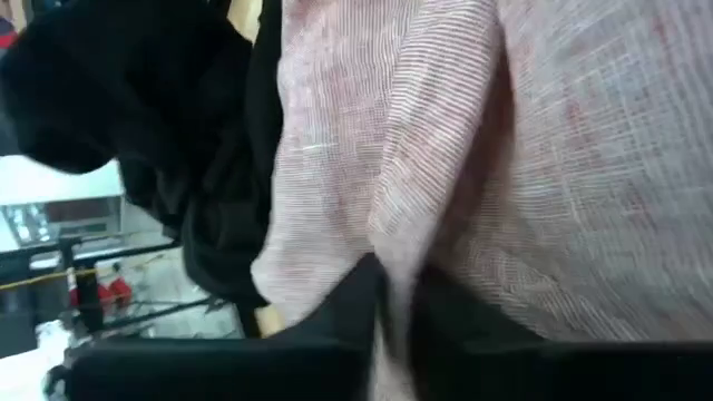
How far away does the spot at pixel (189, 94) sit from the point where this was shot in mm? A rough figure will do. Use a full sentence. The spot at pixel (189, 94) appears at a camera distance of 237 mm.
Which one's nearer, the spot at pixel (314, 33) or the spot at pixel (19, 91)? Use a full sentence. In this photo, of the spot at pixel (314, 33) and the spot at pixel (19, 91), the one closer to the camera is the spot at pixel (314, 33).
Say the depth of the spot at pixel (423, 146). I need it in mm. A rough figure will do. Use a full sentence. Looking through the camera, the spot at pixel (423, 146) is about 81 mm away.
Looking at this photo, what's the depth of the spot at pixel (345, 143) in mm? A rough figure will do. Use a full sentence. From the viewpoint of this photo, the spot at pixel (345, 143) is 107 mm away.
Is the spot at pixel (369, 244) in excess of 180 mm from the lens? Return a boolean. False
